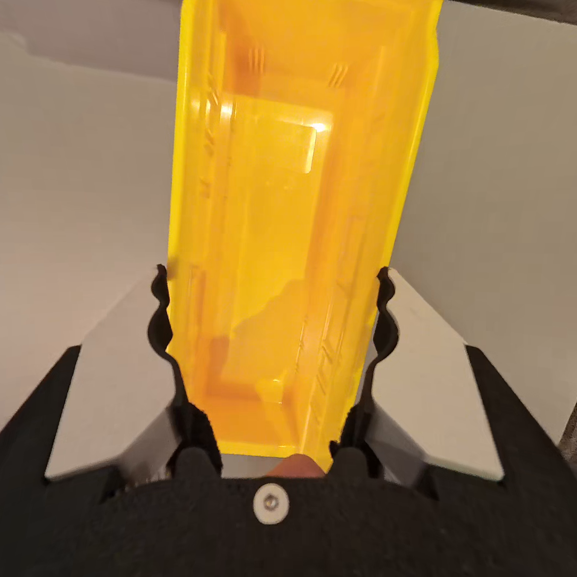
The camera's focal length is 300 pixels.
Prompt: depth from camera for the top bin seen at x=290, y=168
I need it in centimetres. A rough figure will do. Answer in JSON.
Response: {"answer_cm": 24}

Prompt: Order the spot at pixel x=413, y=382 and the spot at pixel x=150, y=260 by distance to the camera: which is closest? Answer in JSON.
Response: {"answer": "spot at pixel x=413, y=382"}

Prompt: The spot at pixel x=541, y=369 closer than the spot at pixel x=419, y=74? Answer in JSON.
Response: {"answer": false}

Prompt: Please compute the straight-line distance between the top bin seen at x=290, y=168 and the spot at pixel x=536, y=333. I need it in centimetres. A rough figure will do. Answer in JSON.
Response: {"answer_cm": 37}

